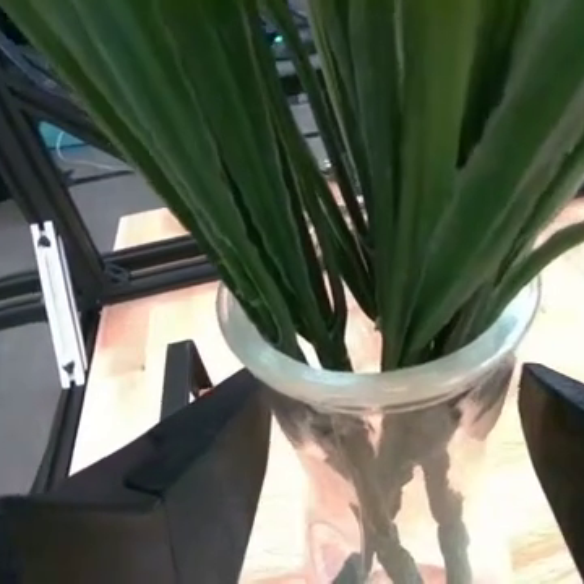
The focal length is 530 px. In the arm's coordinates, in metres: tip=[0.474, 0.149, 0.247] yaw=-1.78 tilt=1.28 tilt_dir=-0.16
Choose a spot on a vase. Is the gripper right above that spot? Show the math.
Vase: at (388, 429)
Going straight down, the gripper lands: below the image
Error right in the image ≈ -0.003 m
Error up in the image ≈ -0.025 m, after correcting for the viewing angle (in raw pixels, the point is above the landing spot)
Image right, in the arm's axes = (cos(yaw), sin(yaw)) = (cos(-1.78), sin(-1.78)) = (-0.208, -0.978)
Image up, in the arm's axes = (-sin(yaw), cos(yaw)) = (0.978, -0.208)
Move = error right · image right + error up · image up = -0.003 · (-0.208, -0.978) + (-0.025) · (0.978, -0.208) = (-0.024, 0.008) m
Goal = tip + move = (0.474, 0.149) + (-0.024, 0.008) = (0.450, 0.157) m
Distance to move = √((-0.024)² + 0.008²) = 0.025 m
Lined up (within 0.02 m)? 0.025 ≥ 0.02, so no
